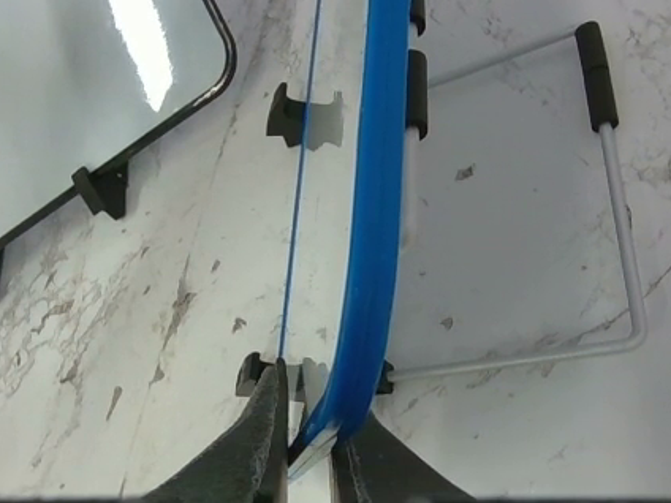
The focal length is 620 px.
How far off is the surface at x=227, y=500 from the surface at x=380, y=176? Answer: around 4.5 centimetres
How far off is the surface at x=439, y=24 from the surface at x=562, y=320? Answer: around 18.1 centimetres
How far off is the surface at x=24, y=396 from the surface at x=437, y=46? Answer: around 34.3 centimetres
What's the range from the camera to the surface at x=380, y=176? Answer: around 7.9 centimetres
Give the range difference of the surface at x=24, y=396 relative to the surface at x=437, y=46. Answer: around 7.2 centimetres
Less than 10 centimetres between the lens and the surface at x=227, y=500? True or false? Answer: true
